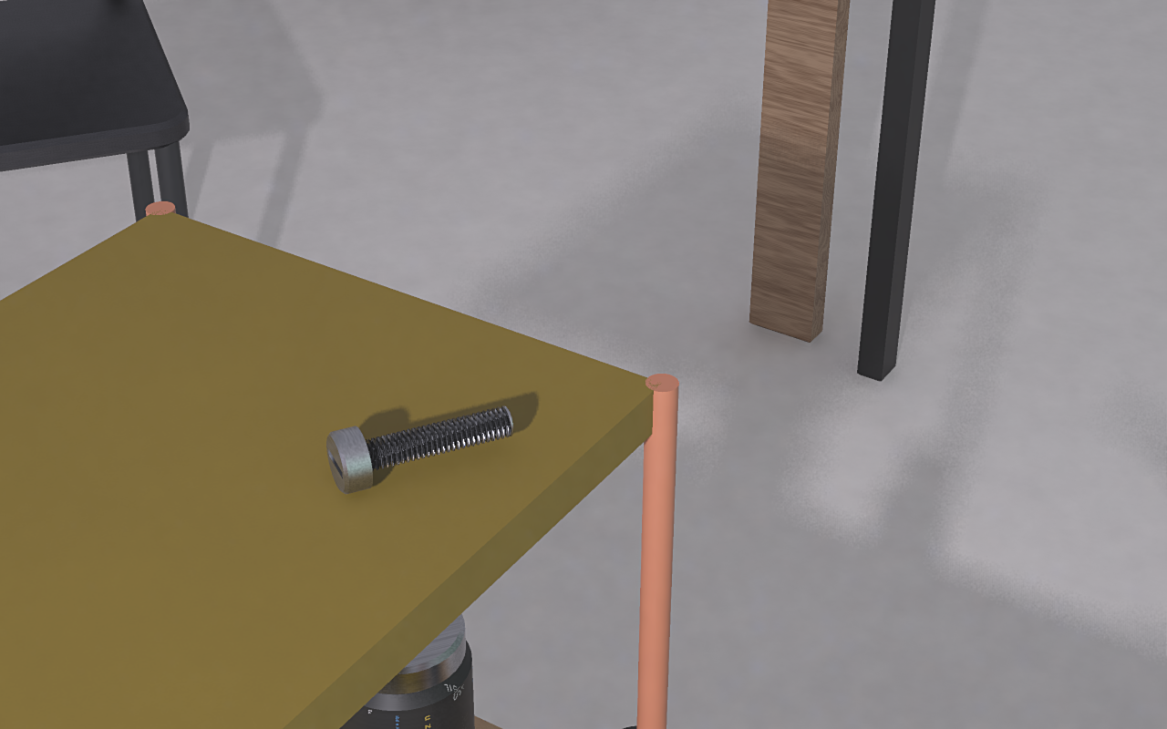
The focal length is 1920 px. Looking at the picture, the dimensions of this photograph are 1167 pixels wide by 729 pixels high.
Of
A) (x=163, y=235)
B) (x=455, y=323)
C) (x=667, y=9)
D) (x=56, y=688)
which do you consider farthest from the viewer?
(x=667, y=9)

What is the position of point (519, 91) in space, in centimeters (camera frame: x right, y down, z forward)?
(-10.8, -45.9, 323.2)

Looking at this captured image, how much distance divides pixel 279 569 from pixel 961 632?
1636 millimetres

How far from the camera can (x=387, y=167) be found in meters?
2.998

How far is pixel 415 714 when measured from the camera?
81.4 cm

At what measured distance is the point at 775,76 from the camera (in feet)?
7.875

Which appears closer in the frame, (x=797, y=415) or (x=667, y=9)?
(x=797, y=415)

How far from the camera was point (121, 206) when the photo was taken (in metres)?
2.888

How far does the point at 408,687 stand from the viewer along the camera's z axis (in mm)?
808

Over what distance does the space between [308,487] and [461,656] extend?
27.1 centimetres

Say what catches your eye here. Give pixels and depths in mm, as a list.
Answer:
- bolt (408,445): 569 mm

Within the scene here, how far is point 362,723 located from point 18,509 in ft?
0.952

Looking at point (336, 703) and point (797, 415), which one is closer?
point (336, 703)

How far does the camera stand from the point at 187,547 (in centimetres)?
54.7

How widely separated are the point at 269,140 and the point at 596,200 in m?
0.559

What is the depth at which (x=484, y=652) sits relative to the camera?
205.1cm

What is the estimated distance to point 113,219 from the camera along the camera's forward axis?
285.4 cm

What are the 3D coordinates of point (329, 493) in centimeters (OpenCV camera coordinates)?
(-7.5, 3.8, 56.8)
